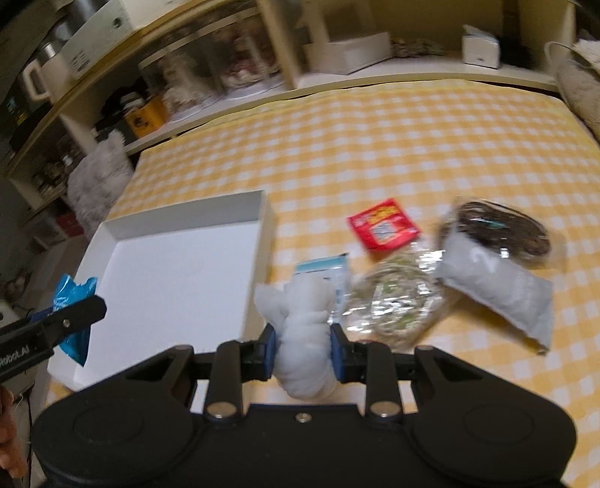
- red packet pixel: column 383, row 229
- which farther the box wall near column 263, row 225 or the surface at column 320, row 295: the box wall near column 263, row 225
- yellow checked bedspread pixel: column 375, row 143
